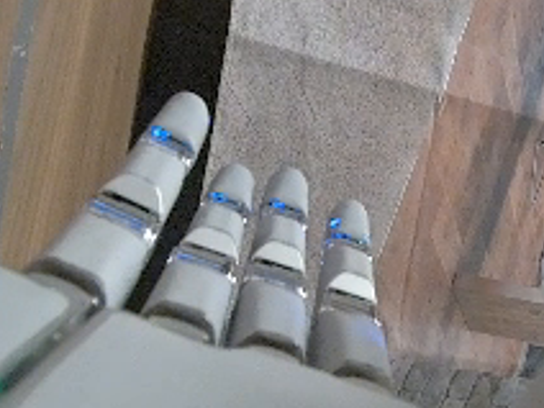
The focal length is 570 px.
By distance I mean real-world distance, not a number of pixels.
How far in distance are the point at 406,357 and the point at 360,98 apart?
0.232 metres

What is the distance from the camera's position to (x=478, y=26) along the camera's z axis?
49.7 centimetres

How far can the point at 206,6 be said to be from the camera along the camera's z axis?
0.536 m

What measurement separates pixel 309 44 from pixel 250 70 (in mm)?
55

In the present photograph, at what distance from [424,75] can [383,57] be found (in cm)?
4.1

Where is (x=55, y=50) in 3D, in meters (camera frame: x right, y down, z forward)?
(-0.115, -0.078, 0.343)

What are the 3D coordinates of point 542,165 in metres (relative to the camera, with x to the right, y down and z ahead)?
(0.263, -0.035, 0.511)

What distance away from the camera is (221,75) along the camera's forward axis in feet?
1.655

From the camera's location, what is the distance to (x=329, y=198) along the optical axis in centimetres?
51.5

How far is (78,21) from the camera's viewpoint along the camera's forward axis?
36.5 cm

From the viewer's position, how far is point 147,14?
1.701 feet

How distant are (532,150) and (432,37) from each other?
139 millimetres

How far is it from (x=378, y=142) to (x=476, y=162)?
0.315 feet

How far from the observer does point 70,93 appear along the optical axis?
14.95 inches

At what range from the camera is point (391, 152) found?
51.1 centimetres

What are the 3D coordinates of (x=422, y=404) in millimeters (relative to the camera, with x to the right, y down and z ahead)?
(150, 183, 540)

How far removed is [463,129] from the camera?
19.98 inches
